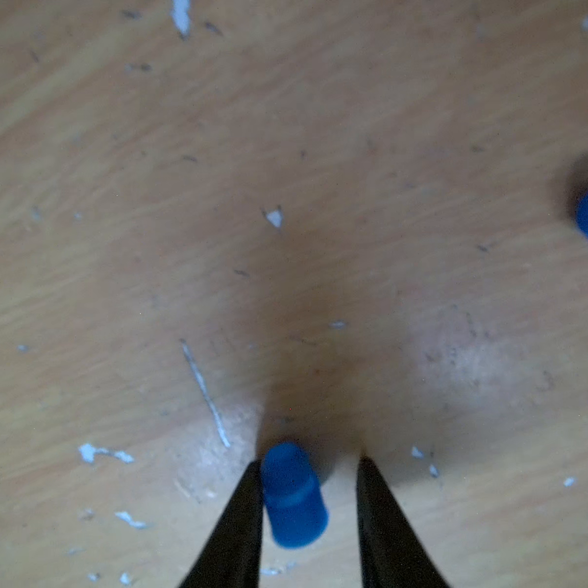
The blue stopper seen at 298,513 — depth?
7.8 cm

